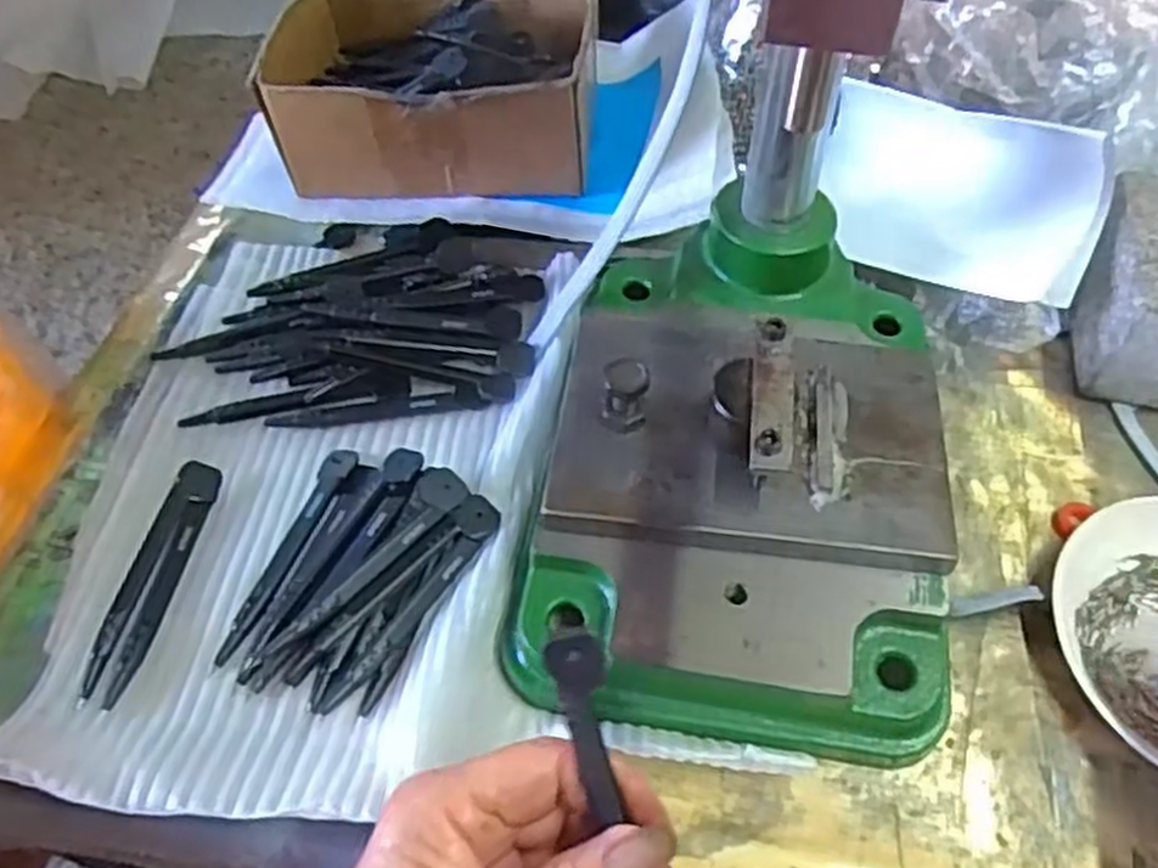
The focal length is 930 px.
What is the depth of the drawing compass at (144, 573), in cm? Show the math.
Edge pixels: (209, 465), (100, 706)
Physical size ~ 10.3 cm
Size in the image = sqrt((209 - 100)**2 + (706 - 465)**2) = 265 px
Distance from the camera = focal length * physical size / size in the image = 930 * 10.3 / 265 = 36.1 cm
